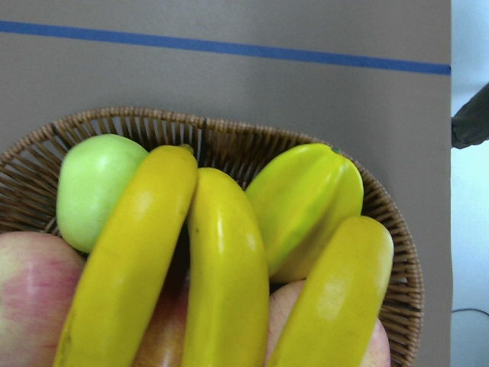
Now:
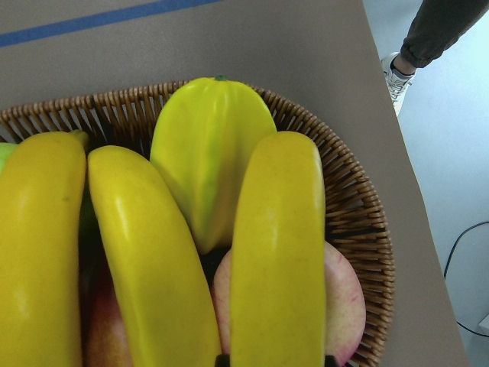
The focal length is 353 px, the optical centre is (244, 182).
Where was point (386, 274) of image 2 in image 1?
[409, 349]
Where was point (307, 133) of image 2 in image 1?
[376, 207]
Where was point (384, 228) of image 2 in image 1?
[419, 310]
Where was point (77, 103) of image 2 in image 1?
[191, 121]
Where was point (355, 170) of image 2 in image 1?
[409, 252]
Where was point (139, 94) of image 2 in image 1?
[245, 130]
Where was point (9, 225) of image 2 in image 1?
[136, 221]
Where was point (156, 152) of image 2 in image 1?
[255, 187]
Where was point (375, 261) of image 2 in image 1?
[402, 335]
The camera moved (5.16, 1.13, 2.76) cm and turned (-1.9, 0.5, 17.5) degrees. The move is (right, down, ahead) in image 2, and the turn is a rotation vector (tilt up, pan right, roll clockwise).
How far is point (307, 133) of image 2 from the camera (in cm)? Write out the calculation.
Same point in image 1: (376, 207)
Lens distortion: small
Without the rotation = (376, 207) rotated by (1.9, -0.5, -17.5) degrees = (372, 155)
Parallax in x = 372 − 307 = 65 px
Pixels from centre = 372 − 244 = 128 px
Depth = (focal length × move right − pixels from centre × move ahead) ÷ parallax = (353 × 5.16 − 128 × 2.76) ÷ 65 = (1821.48 − 353.28) ÷ 65 = 1468.2 ÷ 65 = 22.6 cm
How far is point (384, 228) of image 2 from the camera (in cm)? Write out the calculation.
Same point in image 1: (419, 310)
Lens distortion: small
Without the rotation = (419, 310) rotated by (1.9, -0.5, -17.5) degrees = (442, 240)
Parallax in x = 442 − 384 = 58 px
Pixels from centre = 442 − 244 = 198 px
Depth = (focal length × move right − pixels from centre × move ahead) ÷ parallax = (353 × 5.16 − 198 × 2.76) ÷ 58 = (1821.48 − 546.48) ÷ 58 = 1275 ÷ 58 = 22.0 cm
